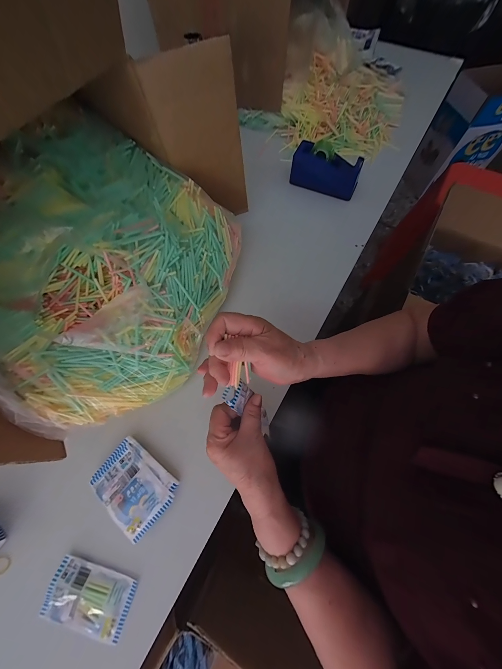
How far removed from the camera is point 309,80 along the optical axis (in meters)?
0.645

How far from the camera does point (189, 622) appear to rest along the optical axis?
14.21 inches

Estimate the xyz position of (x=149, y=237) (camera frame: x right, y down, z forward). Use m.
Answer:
(-0.151, -0.145, 0.356)

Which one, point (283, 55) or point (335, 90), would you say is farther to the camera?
point (335, 90)

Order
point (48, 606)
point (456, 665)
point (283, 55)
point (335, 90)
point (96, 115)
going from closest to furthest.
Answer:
point (456, 665), point (48, 606), point (96, 115), point (283, 55), point (335, 90)

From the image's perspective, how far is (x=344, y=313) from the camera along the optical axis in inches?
43.98

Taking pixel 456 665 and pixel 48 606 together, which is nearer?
pixel 456 665

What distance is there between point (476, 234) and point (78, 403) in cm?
96.5

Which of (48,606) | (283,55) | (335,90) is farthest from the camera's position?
(335,90)

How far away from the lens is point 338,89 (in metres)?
0.635

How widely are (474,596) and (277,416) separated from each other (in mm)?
256

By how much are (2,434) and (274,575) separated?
13.63 inches

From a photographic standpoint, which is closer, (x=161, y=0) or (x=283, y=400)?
(x=283, y=400)

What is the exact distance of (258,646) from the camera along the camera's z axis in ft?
1.183

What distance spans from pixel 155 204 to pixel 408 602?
0.529 meters

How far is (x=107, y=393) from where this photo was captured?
0.322 metres

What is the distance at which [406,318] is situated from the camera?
34.7 centimetres

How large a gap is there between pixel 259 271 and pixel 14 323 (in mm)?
484

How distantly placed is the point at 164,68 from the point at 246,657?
811mm

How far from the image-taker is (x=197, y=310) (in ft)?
1.220

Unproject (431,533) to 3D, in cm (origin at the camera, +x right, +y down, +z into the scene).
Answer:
(14.6, 16.1, 19.3)

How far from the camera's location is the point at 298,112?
2.047 feet

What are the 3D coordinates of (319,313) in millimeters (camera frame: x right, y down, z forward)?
(194, -60, 672)
